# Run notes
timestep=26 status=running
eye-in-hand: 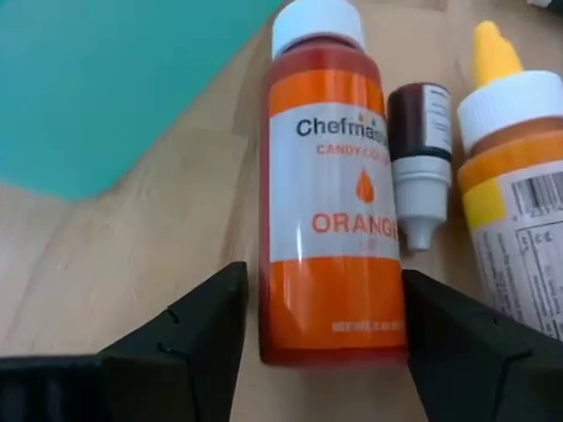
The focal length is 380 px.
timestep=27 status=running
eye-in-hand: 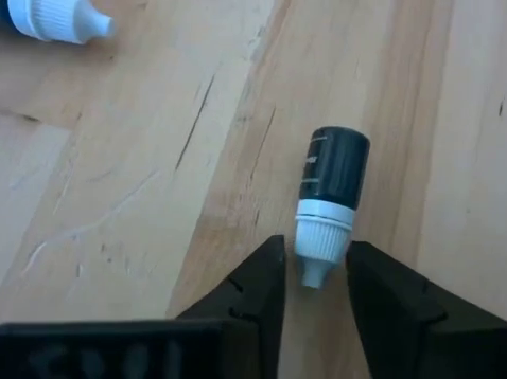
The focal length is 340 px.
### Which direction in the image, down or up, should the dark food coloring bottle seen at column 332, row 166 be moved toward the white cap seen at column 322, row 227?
down

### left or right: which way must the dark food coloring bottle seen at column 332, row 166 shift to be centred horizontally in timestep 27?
left

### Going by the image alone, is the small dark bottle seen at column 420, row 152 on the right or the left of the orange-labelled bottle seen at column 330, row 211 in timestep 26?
right

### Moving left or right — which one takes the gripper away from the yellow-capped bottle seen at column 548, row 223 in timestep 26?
left

